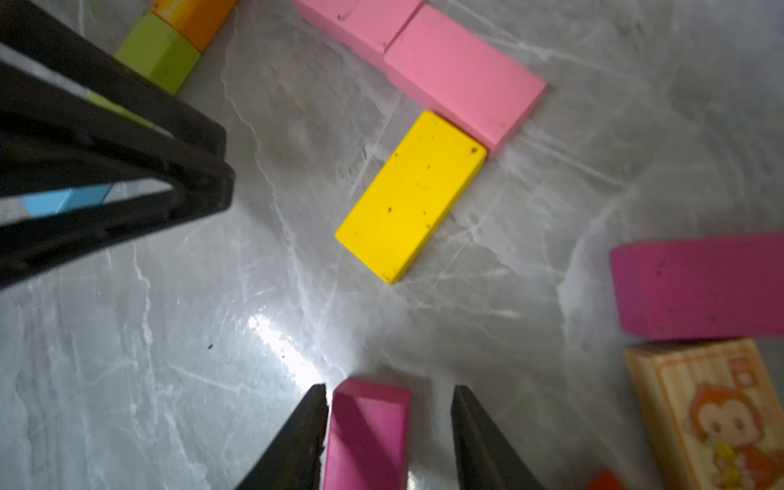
Sideways adjustment for the magenta block at 369,428 (centimetres)?
Answer:
Taken left-right from the claw, the magenta block at 369,428 is located 0.8cm to the left.
How far is the magenta block at 369,428 from the tool's pointing line, up or down, in the wrist camera image (centimetres)?
Answer:
For the arm to point straight at the magenta block at 369,428, its up/down shift in the gripper's own frame is 1.0cm down.
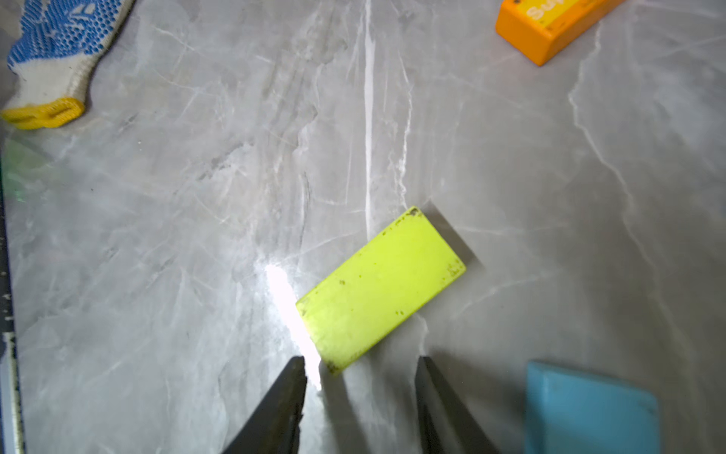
Sideways adjustment for the lime green block at 379,287 (centimetres)?
Answer:
Taken left-right from the claw, the lime green block at 379,287 is located 0.6cm to the right.
How far is the lime green block at 379,287 from the tool's pointing line, up or down, in the wrist camera image (centimetres)?
Answer:
For the arm to point straight at the lime green block at 379,287, its up/down shift in the gripper's own frame is 2.7cm up.
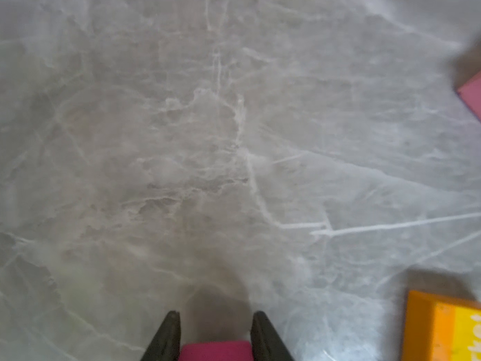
Sideways adjustment for the orange block at 458,353 (centimetres)?
Answer:
Taken left-right from the claw, the orange block at 458,353 is located 8.8cm to the right.
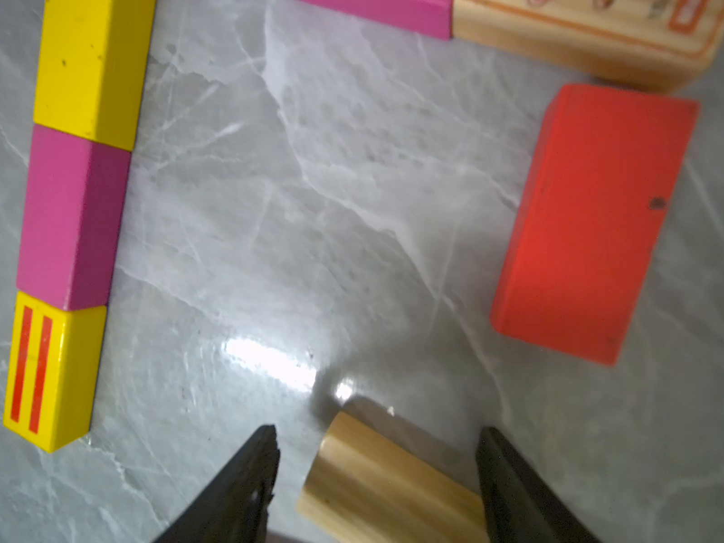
Sideways adjustment for the plain yellow block at 92,65 (centimetres)?
Answer:
Taken left-right from the claw, the plain yellow block at 92,65 is located 9.8cm to the left.
